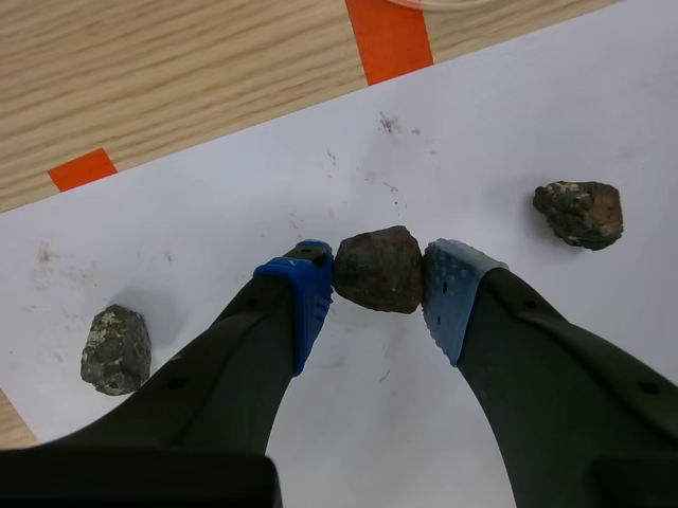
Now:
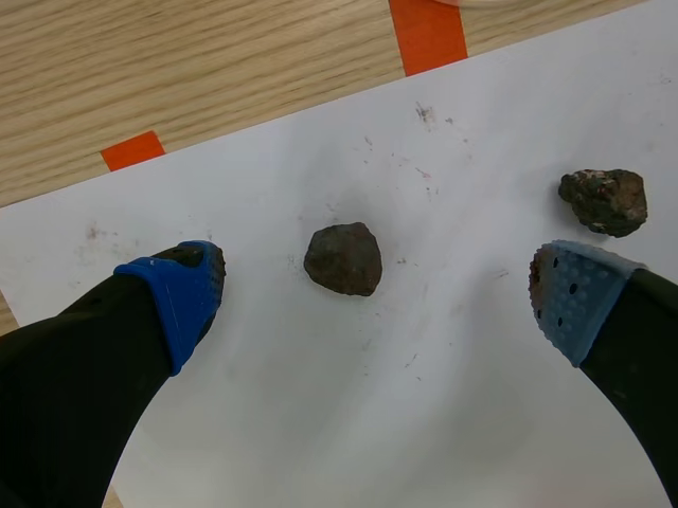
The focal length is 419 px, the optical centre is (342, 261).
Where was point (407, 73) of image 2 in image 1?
[369, 82]
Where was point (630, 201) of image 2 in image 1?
[605, 216]
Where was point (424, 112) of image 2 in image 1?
[389, 123]
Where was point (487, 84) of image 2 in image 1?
[456, 92]
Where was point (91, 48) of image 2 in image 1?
[28, 60]
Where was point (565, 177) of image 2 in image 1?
[538, 189]
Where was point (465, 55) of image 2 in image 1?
[431, 62]
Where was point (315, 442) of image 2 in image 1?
[290, 459]
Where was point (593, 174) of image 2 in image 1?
[567, 186]
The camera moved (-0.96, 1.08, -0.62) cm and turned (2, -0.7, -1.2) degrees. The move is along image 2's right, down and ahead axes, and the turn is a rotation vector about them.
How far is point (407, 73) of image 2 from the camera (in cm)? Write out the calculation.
Same point in image 1: (369, 82)
Lens distortion: small
Corrected for the turn = (369, 82) rotated by (-2, 0.7, 1.2) degrees = (377, 100)
Shift in x = 377 - 407 = -30 px
Pixels from centre = 377 - 342 = 35 px
Depth = (focal length * move right - pixels from centre * move ahead) / shift = (419 * (-0.96) - 35 * (-0.62)) / (-30) = (-402.24 - (-21.7)) / (-30) = -380.54 / (-30) = 12.7 cm
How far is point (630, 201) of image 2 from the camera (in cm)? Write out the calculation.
Same point in image 1: (605, 216)
Lens distortion: small
Corrected for the turn = (605, 216) rotated by (-2, 0.7, 1.2) degrees = (612, 236)
Shift in y = 236 - 201 = 35 px
Pixels from centre = 236 - 261 = -25 px
Depth = (focal length * move down - pixels from centre * move ahead) / shift = (419 * 1.08 - (-25) * (-0.62)) / 35 = (452.52 - 15.5) / 35 = 437.02 / 35 = 12.5 cm
